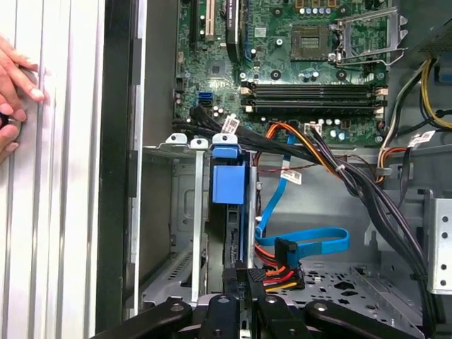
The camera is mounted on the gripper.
<question>To pick up the blue block at (228, 186), how wide is it across?</question>
<answer>2.2cm</answer>
<question>Order the motherboard and the blue block at (228, 186) by distance to the camera: which is closest?</question>
<answer>the blue block</answer>
